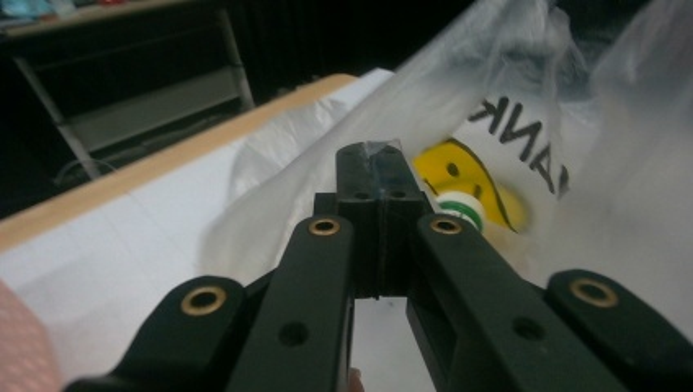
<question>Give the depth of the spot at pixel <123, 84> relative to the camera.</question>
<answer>About 141.8 centimeters.</answer>
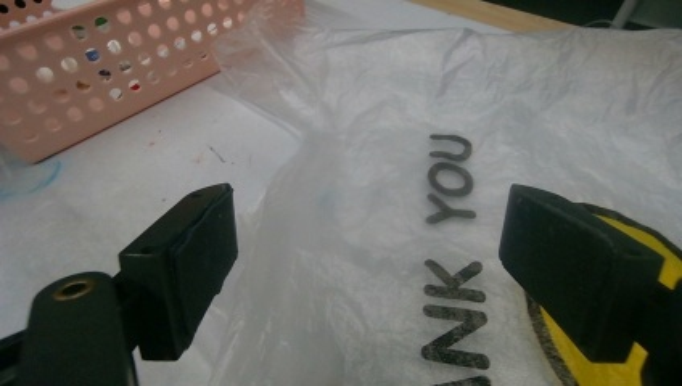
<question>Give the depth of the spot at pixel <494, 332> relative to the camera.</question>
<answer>About 15.4 centimeters.</answer>
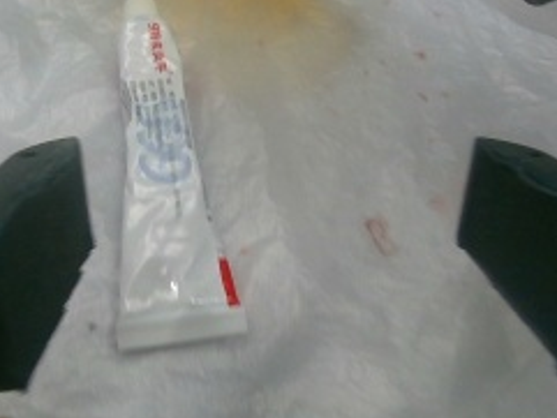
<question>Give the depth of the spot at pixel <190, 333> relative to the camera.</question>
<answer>About 13.3 centimeters.</answer>
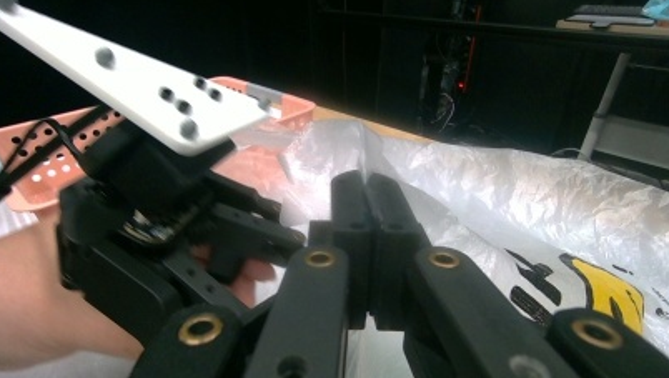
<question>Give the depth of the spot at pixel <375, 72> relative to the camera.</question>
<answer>About 147.3 centimeters.</answer>
